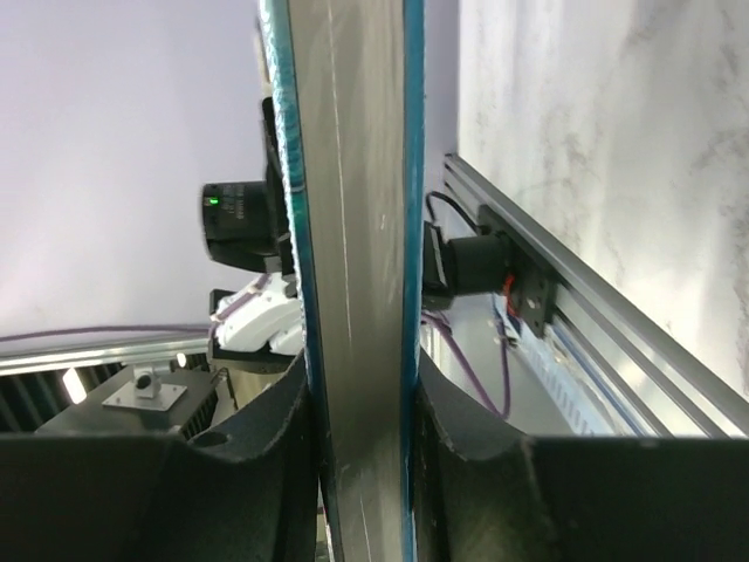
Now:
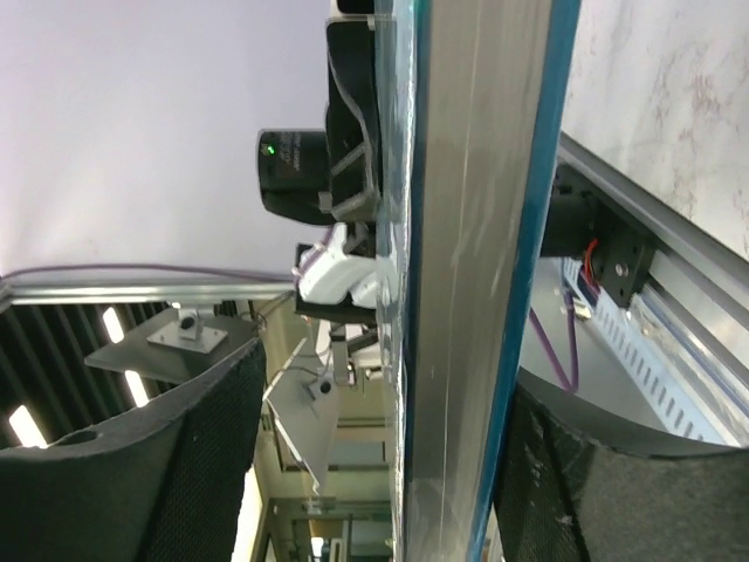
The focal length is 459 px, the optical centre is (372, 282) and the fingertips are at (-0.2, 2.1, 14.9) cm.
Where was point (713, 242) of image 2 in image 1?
[597, 278]
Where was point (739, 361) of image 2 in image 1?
[626, 382]
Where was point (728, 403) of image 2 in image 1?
[622, 422]
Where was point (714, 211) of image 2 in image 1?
[594, 250]
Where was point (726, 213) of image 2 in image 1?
[602, 252]
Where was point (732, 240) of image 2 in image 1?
[609, 276]
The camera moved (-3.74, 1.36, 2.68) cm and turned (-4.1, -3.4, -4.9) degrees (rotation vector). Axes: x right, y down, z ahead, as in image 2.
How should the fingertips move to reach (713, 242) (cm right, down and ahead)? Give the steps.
In image 1: (597, 278)
Lens distortion: small
Without the rotation = (597, 278) rotated by (4.1, 3.4, 4.9) degrees = (633, 266)
Shift in x = 633 − 713 = -80 px
Pixels from centre = 633 − 372 = 261 px
Depth = (focal length × move right − pixels from centre × move ahead) / shift = (459 × (-3.74) − 261 × 2.68) / (-80) = (-1716.66 − 699.48) / (-80) = -2416.14 / (-80) = 30.2 cm
Right of the camera ≈ 22.8 cm
Down from the camera ≈ -2.6 cm
From the fingertips = (right, down, depth) − fingertips = (22.8, -2.6, 30.2) − (-0.2, 2.1, 14.9) = (23.0, -4.7, 15.3) cm
Would closing now pinch that exact spot? no
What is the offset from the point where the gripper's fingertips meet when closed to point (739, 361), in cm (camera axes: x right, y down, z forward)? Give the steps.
In image 1: (626, 382)
Lens distortion: small
Without the rotation = (626, 382) rotated by (4.1, 3.4, 4.9) degrees = (650, 374)
Shift in x = 650 − 739 = -89 px
Pixels from centre = 650 − 372 = 278 px
Depth = (focal length × move right − pixels from centre × move ahead) / shift = (459 × (-3.74) − 278 × 2.68) / (-89) = (-1716.66 − 745.04) / (-89) = -2461.7 / (-89) = 27.7 cm
Right of the camera ≈ 22.5 cm
Down from the camera ≈ 4.8 cm
From the fingertips = (right, down, depth) − fingertips = (22.5, 4.8, 27.7) − (-0.2, 2.1, 14.9) = (22.7, 2.7, 12.8) cm
Would closing now pinch that exact spot? no
